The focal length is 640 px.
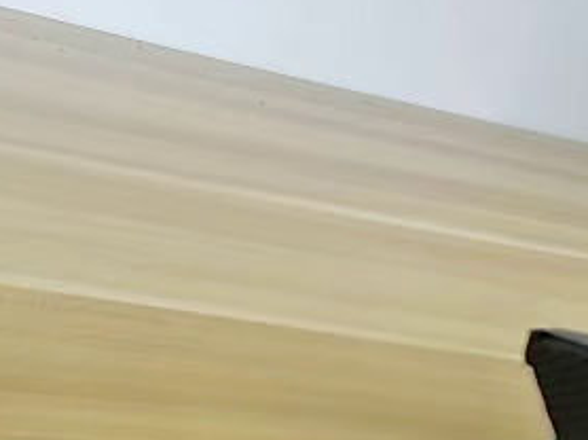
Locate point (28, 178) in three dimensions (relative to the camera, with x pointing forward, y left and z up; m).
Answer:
(0.269, 0.116, 0.018)

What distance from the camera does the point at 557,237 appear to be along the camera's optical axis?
0.42m

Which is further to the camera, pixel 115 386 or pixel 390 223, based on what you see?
pixel 390 223

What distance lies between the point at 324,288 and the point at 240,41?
39.2cm

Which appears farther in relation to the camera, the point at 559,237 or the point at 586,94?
the point at 586,94

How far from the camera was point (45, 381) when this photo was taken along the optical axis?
160 mm

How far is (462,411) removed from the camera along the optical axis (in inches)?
8.36

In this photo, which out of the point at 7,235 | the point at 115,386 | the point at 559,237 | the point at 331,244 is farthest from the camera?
the point at 559,237

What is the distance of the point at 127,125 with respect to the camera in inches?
14.30

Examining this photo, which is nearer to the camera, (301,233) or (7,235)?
(7,235)

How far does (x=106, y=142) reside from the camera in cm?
33.0

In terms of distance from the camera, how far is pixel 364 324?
24.5 cm

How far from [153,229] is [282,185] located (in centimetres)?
10.8

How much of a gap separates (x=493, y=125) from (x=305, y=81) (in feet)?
0.66

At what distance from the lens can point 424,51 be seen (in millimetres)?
656

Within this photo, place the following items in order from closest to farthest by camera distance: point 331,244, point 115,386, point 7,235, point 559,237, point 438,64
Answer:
point 115,386 < point 7,235 < point 331,244 < point 559,237 < point 438,64

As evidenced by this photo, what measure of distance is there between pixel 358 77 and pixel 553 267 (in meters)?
0.33

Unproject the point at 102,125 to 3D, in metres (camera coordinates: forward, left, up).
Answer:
(0.351, 0.107, 0.053)

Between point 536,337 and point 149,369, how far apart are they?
116mm

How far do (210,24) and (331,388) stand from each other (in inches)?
17.82

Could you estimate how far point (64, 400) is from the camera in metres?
0.16

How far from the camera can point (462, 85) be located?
682mm

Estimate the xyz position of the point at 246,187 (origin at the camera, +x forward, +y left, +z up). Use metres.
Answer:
(0.334, 0.025, 0.017)
